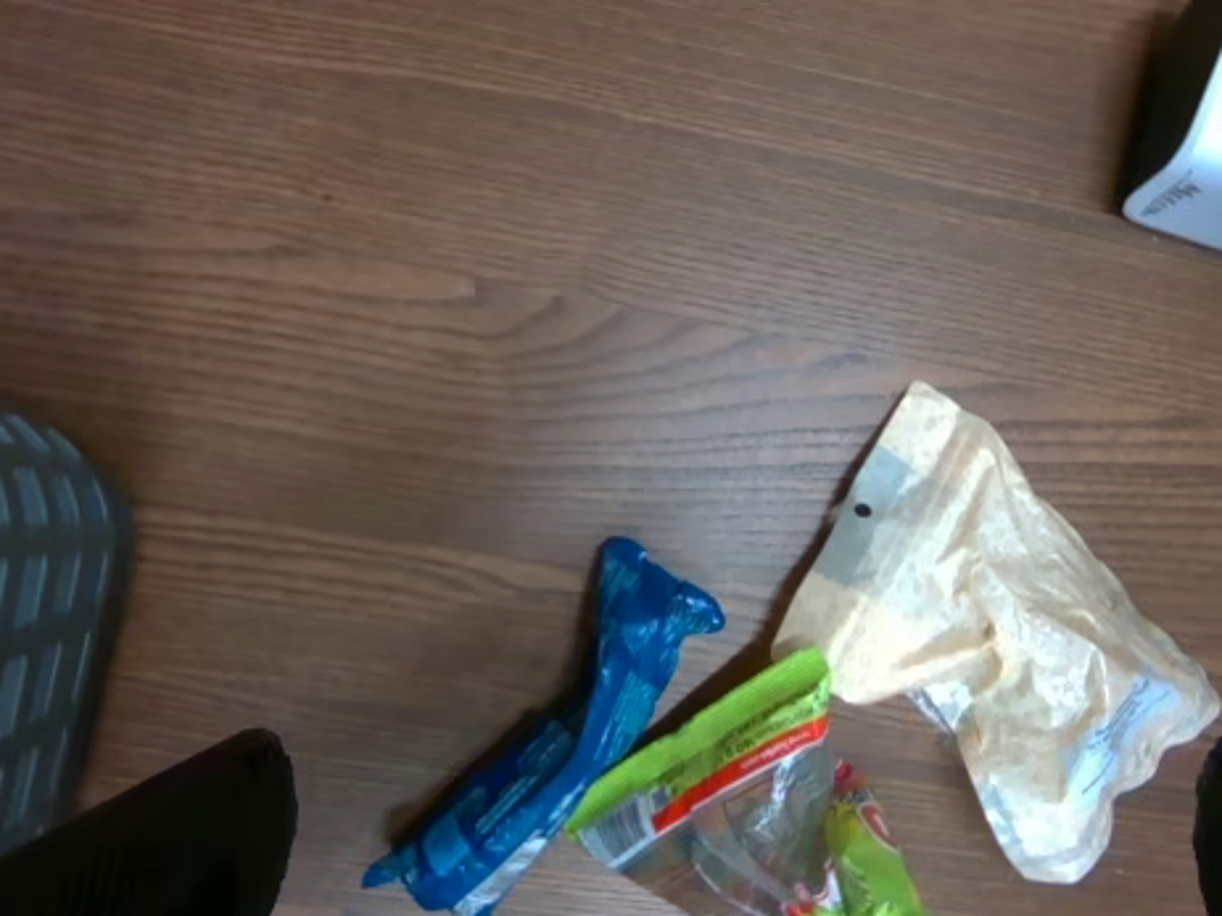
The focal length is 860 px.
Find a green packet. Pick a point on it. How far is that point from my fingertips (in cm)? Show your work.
Where the fingertips would meet: at (724, 782), depth ≈ 9.5 cm
Green packet: at (732, 817), depth ≈ 34.4 cm
Forward = object depth − fingertip depth = 34.4 − 9.5 = 24.9 cm
Right of the fingertips ≈ 0.1 cm
Down from the fingertips ≈ 10.2 cm
Distance = √(forward² + right² + down²) = √(24.9² + 0.1² + 10.2²) = 26.9 cm
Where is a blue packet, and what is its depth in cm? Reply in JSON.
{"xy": [473, 848], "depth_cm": 34.4}
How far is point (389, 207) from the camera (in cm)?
38.5
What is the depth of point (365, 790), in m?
0.38
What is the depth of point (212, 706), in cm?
36.6
